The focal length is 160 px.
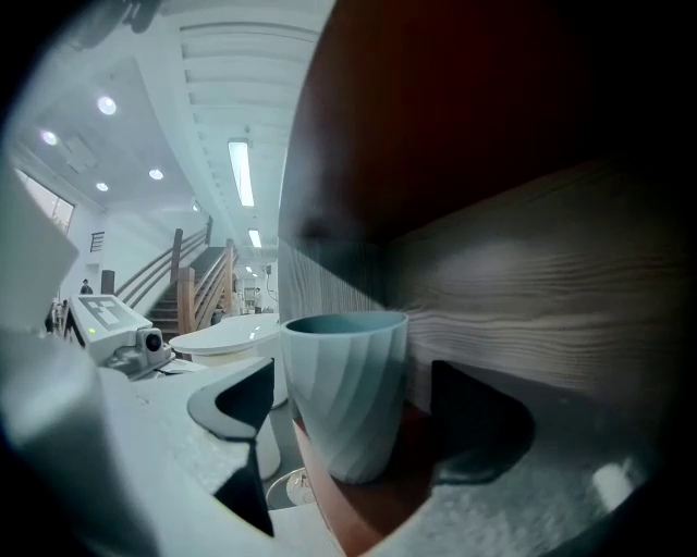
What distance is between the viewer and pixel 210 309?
2.337 metres

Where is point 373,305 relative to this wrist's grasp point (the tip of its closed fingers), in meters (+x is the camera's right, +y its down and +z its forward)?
(0.036, -0.019, 0.096)

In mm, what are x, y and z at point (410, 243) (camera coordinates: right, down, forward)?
(65, -38, 170)

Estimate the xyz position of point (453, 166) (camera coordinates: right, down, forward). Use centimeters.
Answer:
(5.5, -5.9, 6.9)

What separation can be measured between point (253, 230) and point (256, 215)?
296 millimetres

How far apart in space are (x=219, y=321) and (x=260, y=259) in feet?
7.062

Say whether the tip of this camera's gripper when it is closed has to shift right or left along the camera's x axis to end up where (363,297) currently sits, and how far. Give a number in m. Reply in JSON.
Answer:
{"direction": "right", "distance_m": 0.023}

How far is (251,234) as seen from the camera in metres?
3.159

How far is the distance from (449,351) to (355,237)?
15.0 centimetres

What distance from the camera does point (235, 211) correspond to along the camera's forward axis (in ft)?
8.828

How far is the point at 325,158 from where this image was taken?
0.067 m

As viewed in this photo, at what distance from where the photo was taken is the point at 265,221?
3236 millimetres

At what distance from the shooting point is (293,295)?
0.163 m

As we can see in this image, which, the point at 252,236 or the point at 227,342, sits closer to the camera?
the point at 227,342

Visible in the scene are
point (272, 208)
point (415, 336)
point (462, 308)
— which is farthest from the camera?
point (272, 208)

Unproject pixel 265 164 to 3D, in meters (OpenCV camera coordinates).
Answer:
(-1.089, -1.464, 1.737)

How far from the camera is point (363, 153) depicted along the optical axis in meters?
0.065

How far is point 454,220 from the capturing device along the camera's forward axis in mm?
121

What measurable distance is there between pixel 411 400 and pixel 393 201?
213mm

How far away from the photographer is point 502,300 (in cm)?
8.9

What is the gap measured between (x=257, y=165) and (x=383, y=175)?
8.153 ft

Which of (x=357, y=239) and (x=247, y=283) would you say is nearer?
(x=357, y=239)

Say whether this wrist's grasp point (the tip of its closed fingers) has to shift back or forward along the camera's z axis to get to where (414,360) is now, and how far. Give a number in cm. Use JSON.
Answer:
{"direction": "forward", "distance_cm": 5.8}

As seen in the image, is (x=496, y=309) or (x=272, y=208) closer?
(x=496, y=309)

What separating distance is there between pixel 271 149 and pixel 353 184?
7.357 ft

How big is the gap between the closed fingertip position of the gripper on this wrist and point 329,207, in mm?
106

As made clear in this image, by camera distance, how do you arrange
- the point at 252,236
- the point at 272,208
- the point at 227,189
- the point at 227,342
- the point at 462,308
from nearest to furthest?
the point at 462,308 → the point at 227,342 → the point at 227,189 → the point at 272,208 → the point at 252,236
